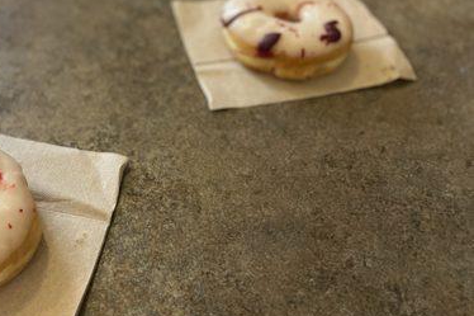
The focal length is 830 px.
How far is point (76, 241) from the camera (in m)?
0.462
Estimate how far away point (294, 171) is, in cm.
50.2
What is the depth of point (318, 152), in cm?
51.2
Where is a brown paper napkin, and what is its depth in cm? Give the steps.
Position in the image: (270, 89)
Edges: (189, 56), (407, 59)
Apparent size = sqrt((407 - 189)**2 + (59 - 56)**2) = 218 px
Physical size ~ 14.8 cm
Distance = focal length * physical size / apparent size = 830 * 14.8 / 218 = 56.3 cm
